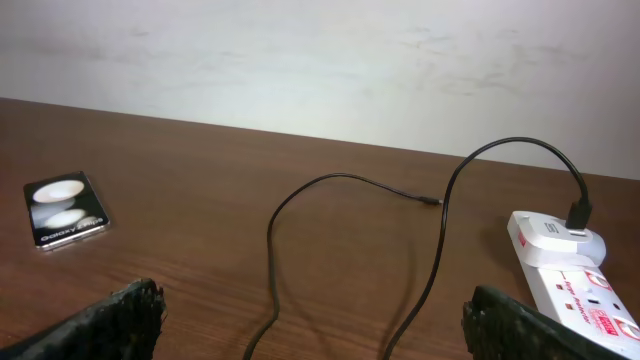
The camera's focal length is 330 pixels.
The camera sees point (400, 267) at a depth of 0.35 m.
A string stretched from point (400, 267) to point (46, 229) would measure 0.40 m.
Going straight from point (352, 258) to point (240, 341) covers 0.14 m.
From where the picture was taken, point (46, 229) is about 0.37 m away.
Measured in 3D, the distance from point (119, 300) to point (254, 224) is 0.33 m.
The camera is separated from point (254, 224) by 0.40 m.
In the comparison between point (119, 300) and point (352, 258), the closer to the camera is point (119, 300).
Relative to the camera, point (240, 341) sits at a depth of 0.27 m.
